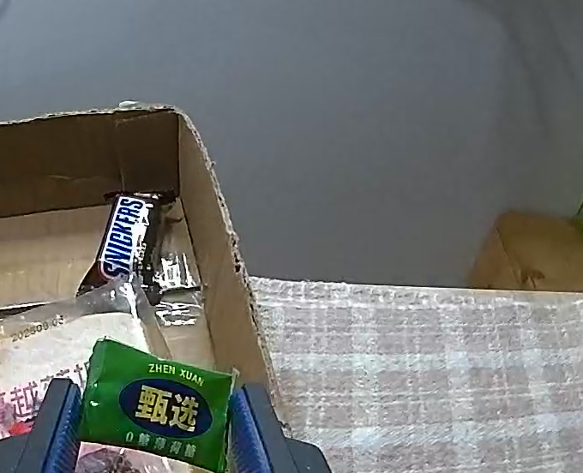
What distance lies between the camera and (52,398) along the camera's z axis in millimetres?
96

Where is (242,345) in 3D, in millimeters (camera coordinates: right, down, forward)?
(-17, 38, 183)

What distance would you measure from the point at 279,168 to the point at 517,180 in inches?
13.25

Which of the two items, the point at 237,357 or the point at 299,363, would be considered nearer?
the point at 237,357

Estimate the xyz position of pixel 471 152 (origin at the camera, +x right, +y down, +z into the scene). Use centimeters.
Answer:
(24.1, -10.8, 66.1)

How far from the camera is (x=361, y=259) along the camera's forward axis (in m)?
0.785

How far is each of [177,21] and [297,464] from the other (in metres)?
0.541

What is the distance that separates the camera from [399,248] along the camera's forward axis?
0.773 meters

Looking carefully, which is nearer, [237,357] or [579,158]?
[237,357]

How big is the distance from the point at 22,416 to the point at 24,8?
525mm

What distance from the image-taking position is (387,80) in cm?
59.2

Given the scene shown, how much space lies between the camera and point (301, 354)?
235 mm

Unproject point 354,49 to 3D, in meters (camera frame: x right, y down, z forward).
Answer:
(0.078, -0.207, 0.566)

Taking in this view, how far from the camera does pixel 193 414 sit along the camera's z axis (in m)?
0.111

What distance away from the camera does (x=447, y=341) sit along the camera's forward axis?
0.819 feet

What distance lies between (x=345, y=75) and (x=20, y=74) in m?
0.388

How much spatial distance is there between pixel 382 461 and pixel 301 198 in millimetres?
525

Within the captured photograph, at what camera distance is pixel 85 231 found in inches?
10.62

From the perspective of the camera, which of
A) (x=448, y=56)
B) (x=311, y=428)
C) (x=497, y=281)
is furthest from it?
(x=497, y=281)

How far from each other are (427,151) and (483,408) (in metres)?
0.480

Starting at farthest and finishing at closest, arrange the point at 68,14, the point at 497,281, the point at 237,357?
the point at 497,281
the point at 68,14
the point at 237,357

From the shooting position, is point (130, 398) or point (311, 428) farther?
point (311, 428)

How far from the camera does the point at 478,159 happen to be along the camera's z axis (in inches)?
26.37
